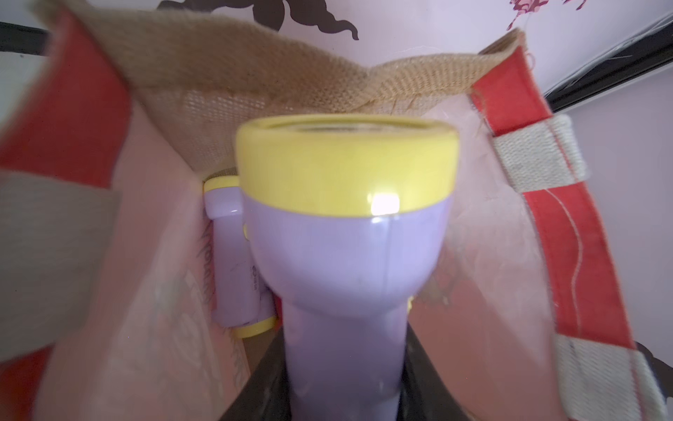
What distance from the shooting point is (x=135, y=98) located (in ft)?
0.249

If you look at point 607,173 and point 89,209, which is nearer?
point 89,209

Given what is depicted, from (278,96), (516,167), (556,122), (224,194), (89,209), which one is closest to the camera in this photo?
(89,209)

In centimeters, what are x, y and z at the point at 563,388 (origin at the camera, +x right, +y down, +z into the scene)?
(13.5, 10.5, 14.1)

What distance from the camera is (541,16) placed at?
0.340 metres

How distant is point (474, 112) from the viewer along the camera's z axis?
148mm

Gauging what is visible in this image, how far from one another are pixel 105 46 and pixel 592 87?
29.99 inches

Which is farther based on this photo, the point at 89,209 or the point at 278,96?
the point at 278,96

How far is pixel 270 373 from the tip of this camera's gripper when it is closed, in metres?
0.034

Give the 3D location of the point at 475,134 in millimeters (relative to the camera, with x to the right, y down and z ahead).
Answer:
(91, -42, 156)

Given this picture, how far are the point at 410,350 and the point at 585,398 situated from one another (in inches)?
5.61

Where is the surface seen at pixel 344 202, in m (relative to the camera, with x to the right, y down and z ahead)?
(0.001, 0.000, 0.050)

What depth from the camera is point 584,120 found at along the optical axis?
20.02 inches

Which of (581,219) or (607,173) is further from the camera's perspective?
(607,173)

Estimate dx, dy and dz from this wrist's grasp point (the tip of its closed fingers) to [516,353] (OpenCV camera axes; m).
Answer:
(0.124, 0.049, 0.070)

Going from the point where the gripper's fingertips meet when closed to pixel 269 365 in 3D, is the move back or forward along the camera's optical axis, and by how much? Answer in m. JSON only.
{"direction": "back", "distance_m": 0.024}

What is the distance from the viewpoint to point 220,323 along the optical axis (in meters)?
0.199

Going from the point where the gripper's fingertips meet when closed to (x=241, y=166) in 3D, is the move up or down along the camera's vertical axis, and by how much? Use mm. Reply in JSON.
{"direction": "up", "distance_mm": 59}

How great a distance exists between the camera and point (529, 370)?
0.517 feet

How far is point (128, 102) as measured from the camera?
7.3 centimetres

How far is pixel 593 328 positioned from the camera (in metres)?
0.140

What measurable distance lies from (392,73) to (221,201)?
0.586ft

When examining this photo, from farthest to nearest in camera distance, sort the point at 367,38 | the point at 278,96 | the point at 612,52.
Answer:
the point at 612,52 > the point at 367,38 > the point at 278,96

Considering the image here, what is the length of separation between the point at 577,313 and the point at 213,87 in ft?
0.742

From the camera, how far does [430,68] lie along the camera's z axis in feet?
0.327
